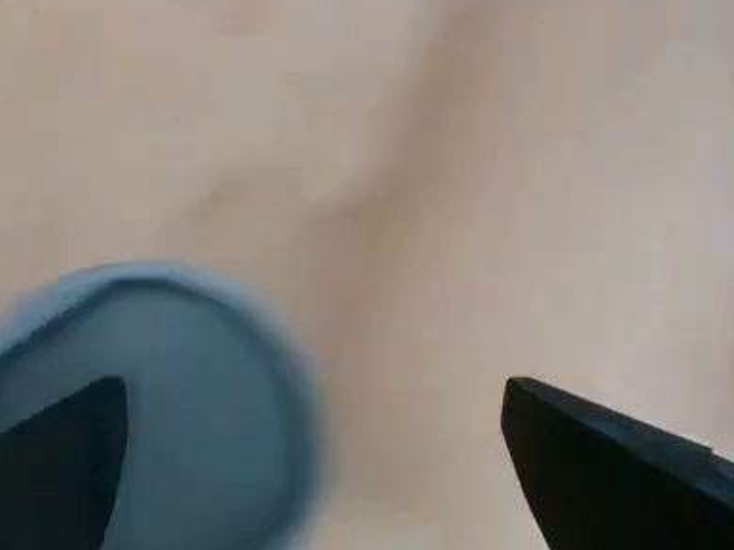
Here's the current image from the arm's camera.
**Question:** Straight-line distance, the surface at (444,251) to the surface at (249,139)? [centimeters] A rough figure will do.
**Answer:** 6 centimetres

**Question:** Straight-line distance, the surface at (57,530) to the surface at (54,90)? [centimeters] A rough figure will do.
**Answer:** 13 centimetres

**Question:** Straight-line distance, the surface at (213,158) to the surface at (647,146)? [centimeters] A rough figure will do.
**Answer:** 14 centimetres

**Question:** Which of the surface at (249,139) and the surface at (647,146) is at the front, depth-wise?
**Answer:** The surface at (249,139)

**Question:** I'm trying to figure out if the surface at (57,530) or the surface at (444,251) is closer to the camera. Which?
**Answer:** The surface at (57,530)

